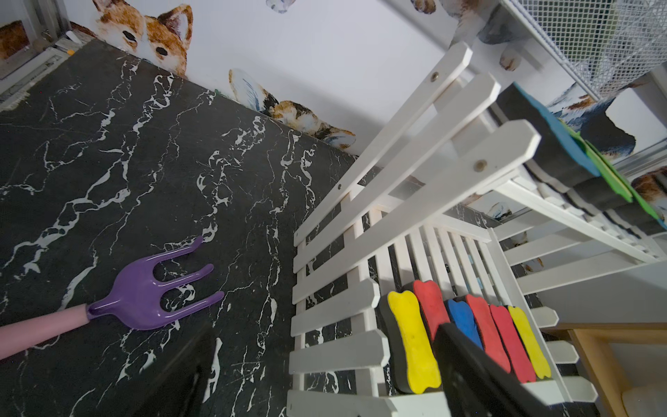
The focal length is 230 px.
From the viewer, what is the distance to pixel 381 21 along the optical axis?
0.374 m

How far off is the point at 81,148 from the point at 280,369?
34.6cm

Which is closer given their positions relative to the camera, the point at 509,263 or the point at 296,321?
the point at 296,321

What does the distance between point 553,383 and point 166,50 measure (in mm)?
709

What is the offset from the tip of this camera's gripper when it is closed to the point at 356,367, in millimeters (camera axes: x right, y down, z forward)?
(23, 66, 82)

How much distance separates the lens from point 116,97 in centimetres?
33.9

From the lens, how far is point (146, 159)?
31.5cm

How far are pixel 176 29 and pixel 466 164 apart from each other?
47.8cm

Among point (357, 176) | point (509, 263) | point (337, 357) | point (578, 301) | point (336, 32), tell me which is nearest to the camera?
point (337, 357)

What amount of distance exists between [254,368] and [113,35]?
0.528 meters

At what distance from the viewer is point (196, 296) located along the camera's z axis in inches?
10.50

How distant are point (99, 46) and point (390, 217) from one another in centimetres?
50.3

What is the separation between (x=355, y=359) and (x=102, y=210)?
306 mm

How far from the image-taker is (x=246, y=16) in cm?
36.9

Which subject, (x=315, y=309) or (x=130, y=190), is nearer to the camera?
(x=315, y=309)

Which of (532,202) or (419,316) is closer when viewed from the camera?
(532,202)

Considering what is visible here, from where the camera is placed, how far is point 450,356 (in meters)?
0.091

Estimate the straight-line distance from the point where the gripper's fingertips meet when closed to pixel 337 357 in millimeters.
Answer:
126

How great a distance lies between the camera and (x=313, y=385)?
0.278 metres

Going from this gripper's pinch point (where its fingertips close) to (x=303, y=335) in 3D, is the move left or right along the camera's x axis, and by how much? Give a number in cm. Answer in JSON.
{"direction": "left", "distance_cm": 2.8}

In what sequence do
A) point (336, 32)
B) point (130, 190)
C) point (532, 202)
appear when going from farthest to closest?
point (336, 32) > point (130, 190) > point (532, 202)

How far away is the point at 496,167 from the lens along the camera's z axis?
0.119 meters

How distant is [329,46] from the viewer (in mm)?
402

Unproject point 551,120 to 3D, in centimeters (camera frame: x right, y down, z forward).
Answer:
(13.8, -4.8, 14.2)

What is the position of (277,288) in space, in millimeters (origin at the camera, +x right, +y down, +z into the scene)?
(-66, 108, 315)

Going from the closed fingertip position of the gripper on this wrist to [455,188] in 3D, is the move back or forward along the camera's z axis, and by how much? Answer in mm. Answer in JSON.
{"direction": "forward", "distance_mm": 41}

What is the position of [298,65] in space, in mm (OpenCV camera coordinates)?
(-50, -236, 425)
